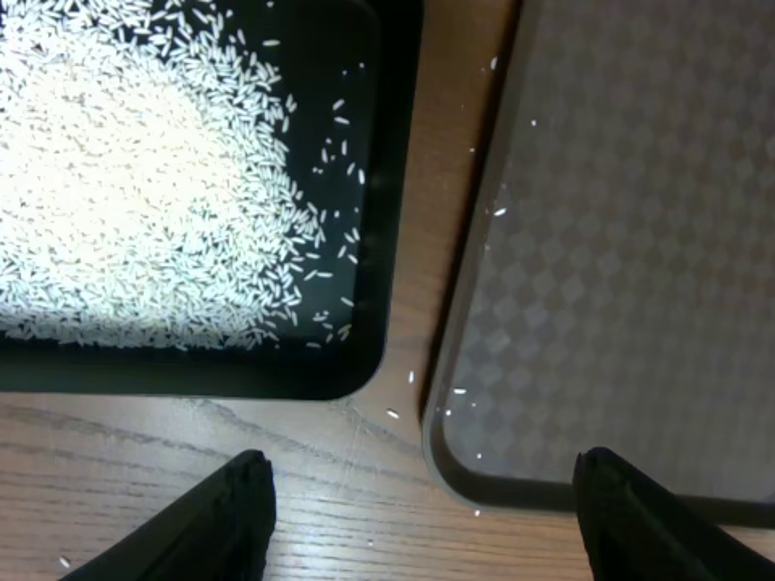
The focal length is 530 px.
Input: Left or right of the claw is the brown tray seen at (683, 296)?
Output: right
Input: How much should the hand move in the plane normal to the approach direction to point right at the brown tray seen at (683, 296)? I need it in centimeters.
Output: 15 cm to the right; 6 cm down
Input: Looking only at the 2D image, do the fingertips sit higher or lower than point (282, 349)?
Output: lower
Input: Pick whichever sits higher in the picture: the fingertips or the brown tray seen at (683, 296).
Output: the brown tray seen at (683, 296)
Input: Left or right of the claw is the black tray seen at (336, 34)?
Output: left
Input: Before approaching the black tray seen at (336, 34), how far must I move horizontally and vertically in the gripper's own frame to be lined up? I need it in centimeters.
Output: 4 cm to the left; 7 cm up
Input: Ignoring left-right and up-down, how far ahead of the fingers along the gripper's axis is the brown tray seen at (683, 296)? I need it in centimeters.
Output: 20 cm
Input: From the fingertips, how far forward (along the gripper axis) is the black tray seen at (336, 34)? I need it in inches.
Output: 8 in
